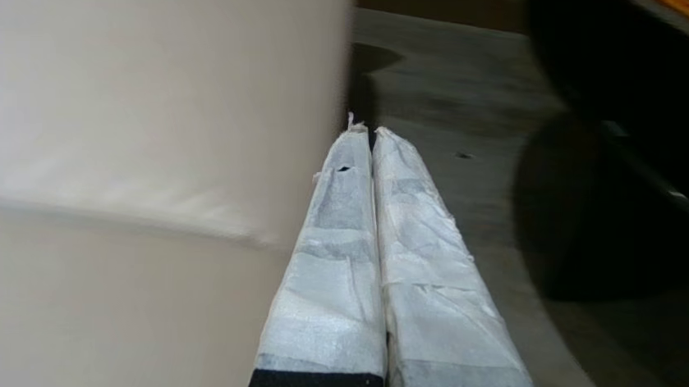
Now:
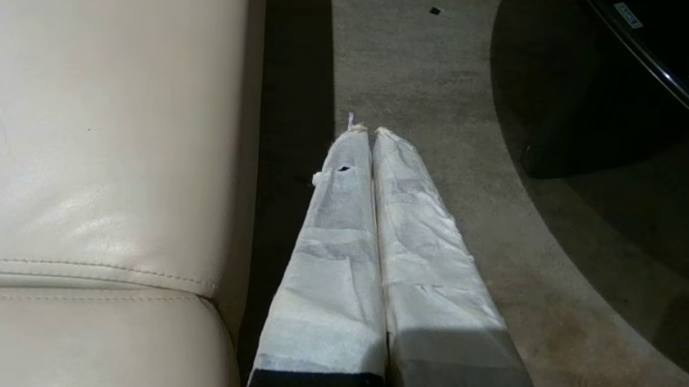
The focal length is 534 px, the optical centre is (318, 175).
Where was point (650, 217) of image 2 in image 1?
[662, 347]
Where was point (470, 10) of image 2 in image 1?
[495, 158]
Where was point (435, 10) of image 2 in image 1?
[465, 155]
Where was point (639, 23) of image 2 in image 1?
[625, 134]
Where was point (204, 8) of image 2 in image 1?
[314, 90]
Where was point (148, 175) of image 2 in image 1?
[273, 179]
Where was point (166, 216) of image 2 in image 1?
[284, 206]
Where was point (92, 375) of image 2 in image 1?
[230, 290]
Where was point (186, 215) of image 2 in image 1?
[297, 208]
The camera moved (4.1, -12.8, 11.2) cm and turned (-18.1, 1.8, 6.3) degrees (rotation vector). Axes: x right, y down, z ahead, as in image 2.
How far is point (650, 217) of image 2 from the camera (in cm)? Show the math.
Same point in image 1: (662, 347)
Lens distortion: small
Corrected for the turn = (662, 347) rotated by (18.1, -1.8, -6.3) degrees = (633, 136)
Disparity in y = 136 - 217 = -81 px
Pixels from centre = 136 - 175 = -39 px
Depth = (focal length * move down - pixels from centre * move ahead) / disparity = (534 * (-12.8) - (-39) * 11.2) / (-81) = (-6835.2 - (-436.8)) / (-81) = -6398.4 / (-81) = 79.0 cm
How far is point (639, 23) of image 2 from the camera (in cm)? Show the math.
Same point in image 1: (625, 134)
Lens distortion: small
Corrected for the turn = (625, 134) rotated by (18.1, -1.8, -6.3) degrees = (613, -80)
Disparity in y = -80 - 23 = -103 px
Pixels from centre = -80 - 175 = -255 px
Depth = (focal length * move down - pixels from centre * move ahead) / disparity = (534 * (-12.8) - (-255) * 11.2) / (-103) = (-6835.2 - (-2856)) / (-103) = -3979.2 / (-103) = 38.6 cm
